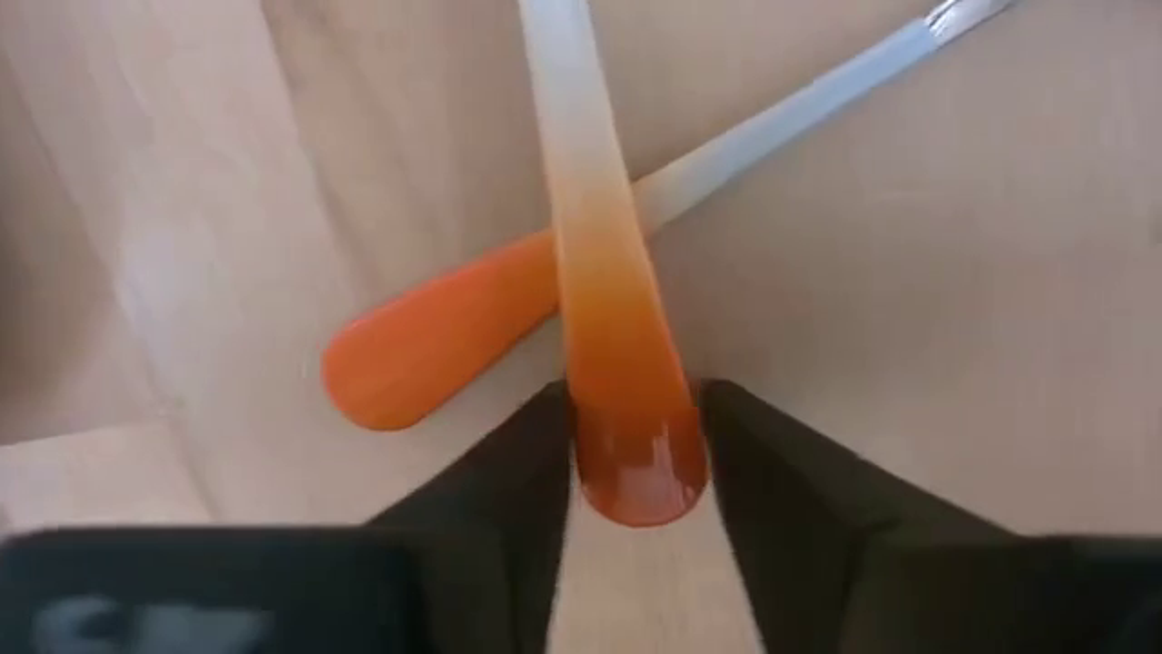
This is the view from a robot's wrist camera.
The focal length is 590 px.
**Question:** Confirm or deny: the orange utensil handle at (413, 351) is wider than 4 centimeters. (Y/N)
**Answer:** N

**Question:** Estimate the distance from the camera to the orange utensil handle at (413, 351). Roughly is fine. Use a full sentence.
**Answer:** The orange utensil handle at (413, 351) lies at roughly 10 centimeters from the camera.

